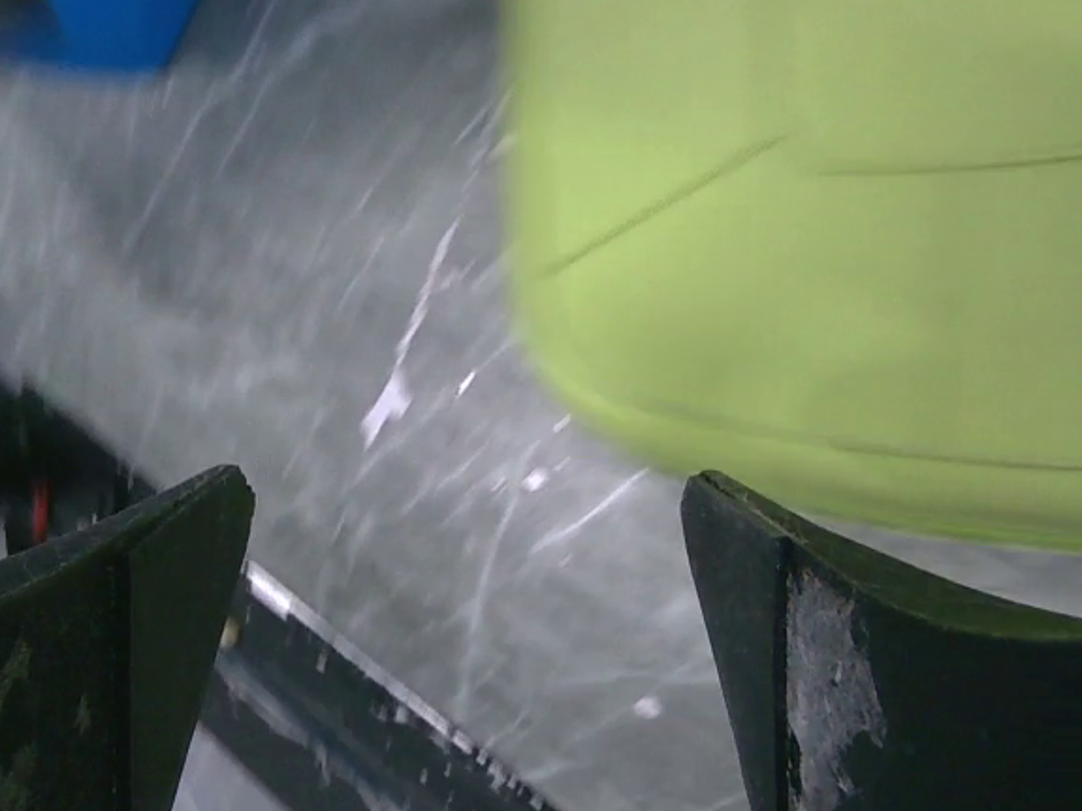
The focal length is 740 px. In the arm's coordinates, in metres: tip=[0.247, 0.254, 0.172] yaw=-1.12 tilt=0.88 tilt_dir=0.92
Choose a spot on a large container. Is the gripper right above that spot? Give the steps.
Large container: pixel (795, 170)
Going straight down, the gripper lands at: (680, 389)
Error right in the picture ≈ 0.038 m
Error up in the picture ≈ 0.081 m
Picture right, in the arm's axes = (cos(yaw), sin(yaw)) = (cos(-1.12), sin(-1.12)) = (0.436, -0.900)
Picture up, in the arm's axes = (-sin(yaw), cos(yaw)) = (0.900, 0.436)
Move = error right · picture right + error up · picture up = 0.038 · (0.436, -0.900) + 0.081 · (0.900, 0.436) = (0.089, 0.001) m
New position = tip + move = (0.247, 0.254) + (0.089, 0.001) = (0.336, 0.255) m
Length of the move = √(0.089² + 0.001²) = 0.089 m
Lined up (within 0.02 m)? 0.089 ≥ 0.02, so no
